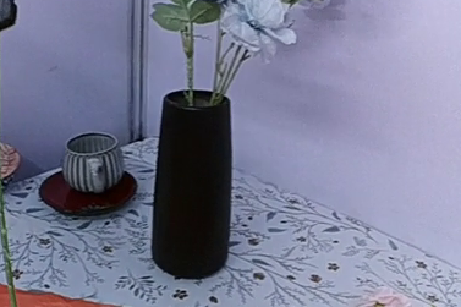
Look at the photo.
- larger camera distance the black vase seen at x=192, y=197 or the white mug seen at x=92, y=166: white mug
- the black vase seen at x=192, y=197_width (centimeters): 8.3
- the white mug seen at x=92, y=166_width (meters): 0.092
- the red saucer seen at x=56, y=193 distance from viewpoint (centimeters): 64.8
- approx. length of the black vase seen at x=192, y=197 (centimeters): 22.1
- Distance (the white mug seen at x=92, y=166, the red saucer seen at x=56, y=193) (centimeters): 9.0
